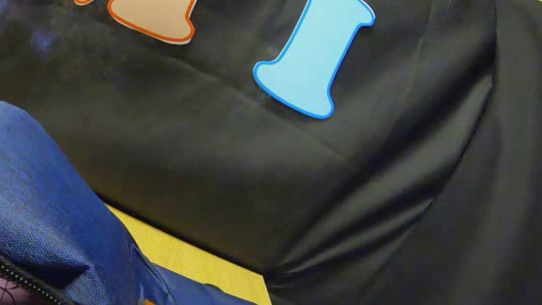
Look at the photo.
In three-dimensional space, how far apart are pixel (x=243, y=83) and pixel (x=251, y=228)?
Best guess: 30.1 cm.
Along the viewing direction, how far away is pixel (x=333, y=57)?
That's 54.3 cm.
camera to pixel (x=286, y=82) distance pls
Approximately 53.0 cm.
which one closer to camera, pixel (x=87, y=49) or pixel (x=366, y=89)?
Looks like pixel (x=87, y=49).
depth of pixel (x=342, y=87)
56.0 cm.
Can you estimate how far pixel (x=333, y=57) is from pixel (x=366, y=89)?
I get 9.3 cm.
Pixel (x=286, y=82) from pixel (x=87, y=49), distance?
~34.2 cm
